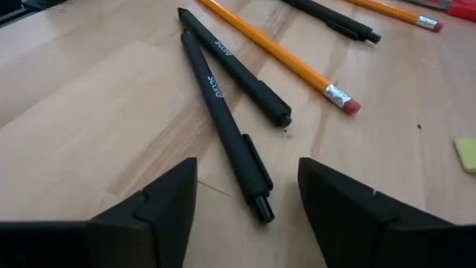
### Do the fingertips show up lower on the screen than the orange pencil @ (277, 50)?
yes

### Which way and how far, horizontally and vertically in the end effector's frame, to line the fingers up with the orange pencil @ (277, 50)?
right: 2.6 cm; up: 4.1 cm

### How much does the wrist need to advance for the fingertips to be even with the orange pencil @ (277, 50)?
8.4 cm

